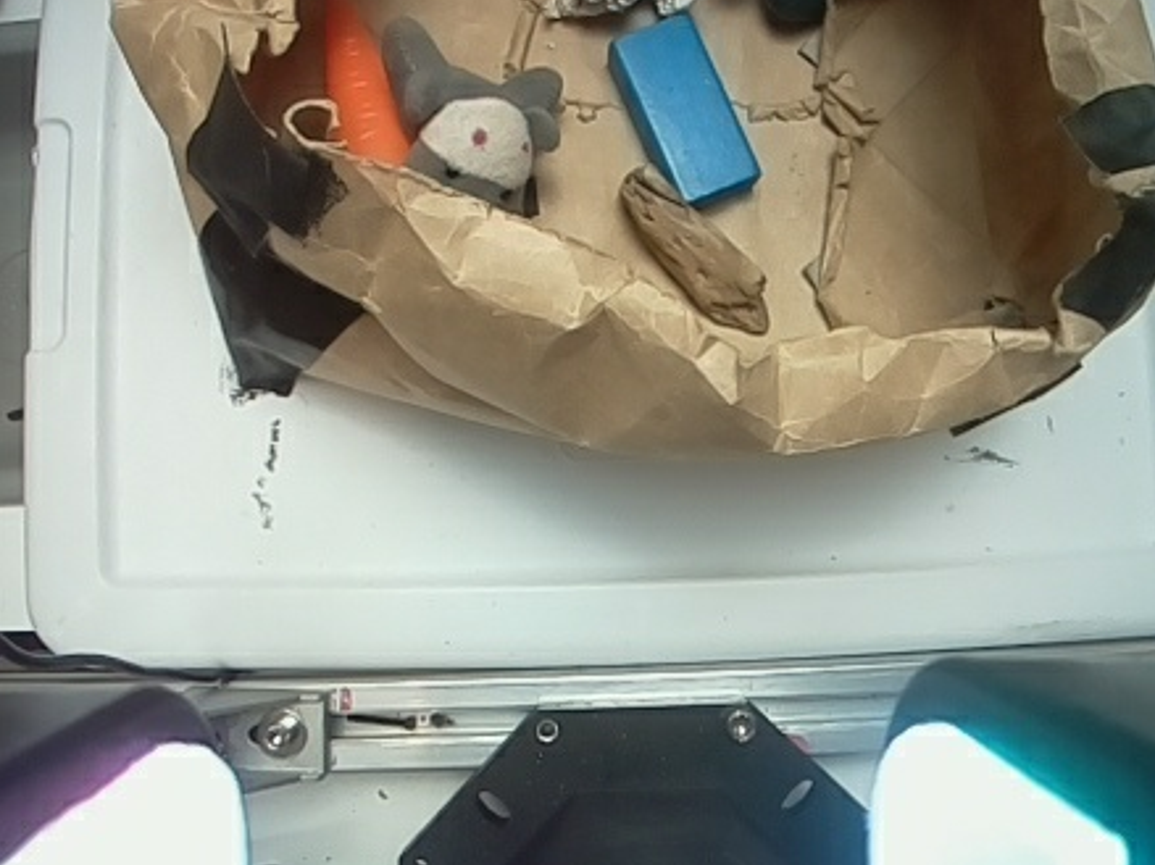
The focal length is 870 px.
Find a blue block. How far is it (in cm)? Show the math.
Location: (669, 85)
Opposite edges: (645, 29), (719, 194)
Size in pixels = sqrt((719 - 645)**2 + (194 - 29)**2) = 181 px
Real size ~ 6.1 cm
Distance = focal length * real size / size in pixels = 870 * 6.1 / 181 = 29.3 cm
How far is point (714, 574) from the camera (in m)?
0.287
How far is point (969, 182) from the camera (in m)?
0.288
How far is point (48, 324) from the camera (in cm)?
30.4
